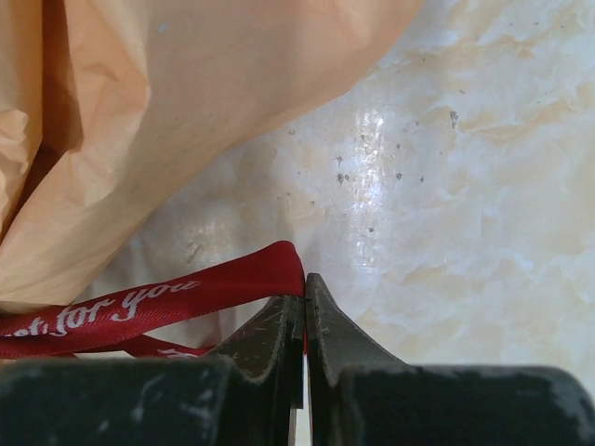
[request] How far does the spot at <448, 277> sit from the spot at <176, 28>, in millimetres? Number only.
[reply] 159
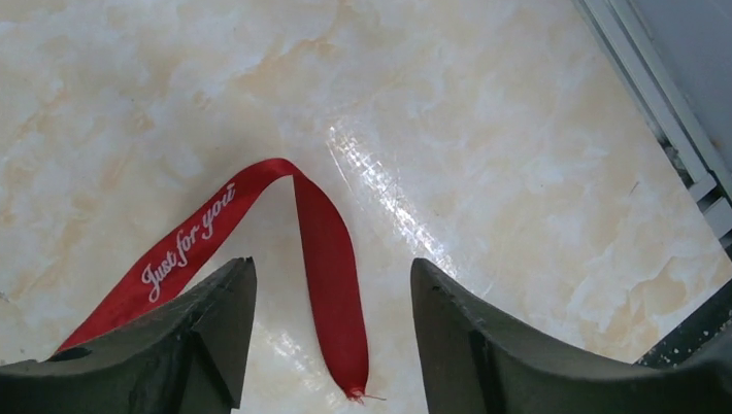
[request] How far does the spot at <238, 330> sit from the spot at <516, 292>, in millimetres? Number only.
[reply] 169
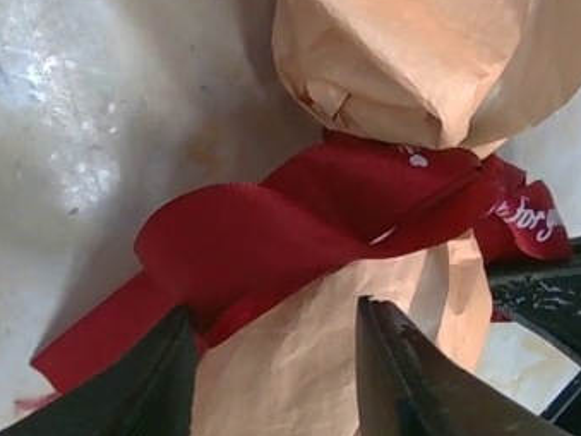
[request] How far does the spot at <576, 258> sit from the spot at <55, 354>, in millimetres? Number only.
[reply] 168
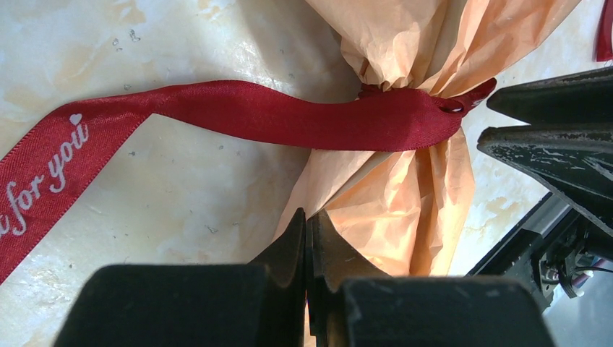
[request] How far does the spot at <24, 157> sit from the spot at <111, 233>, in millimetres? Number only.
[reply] 41
